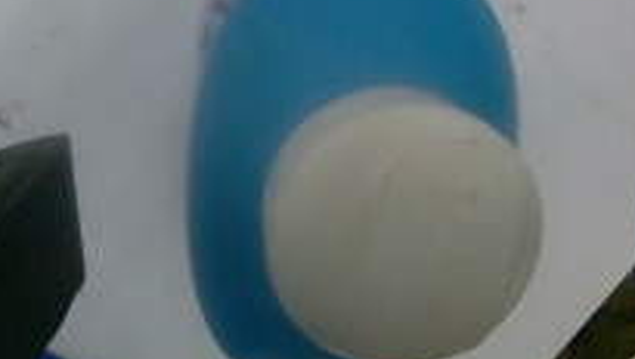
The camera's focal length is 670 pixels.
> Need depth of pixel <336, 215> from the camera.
around 0.082 m
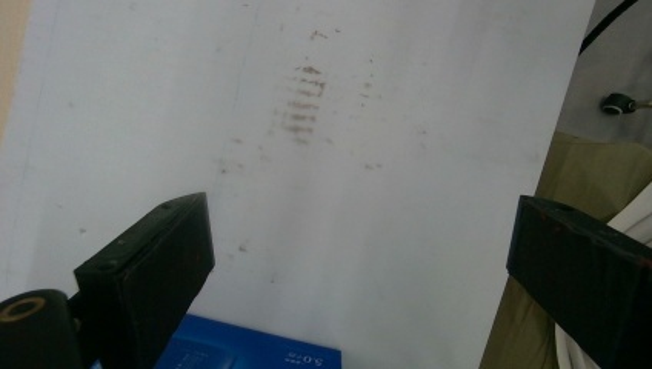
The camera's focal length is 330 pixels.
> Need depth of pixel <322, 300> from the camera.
around 0.330 m
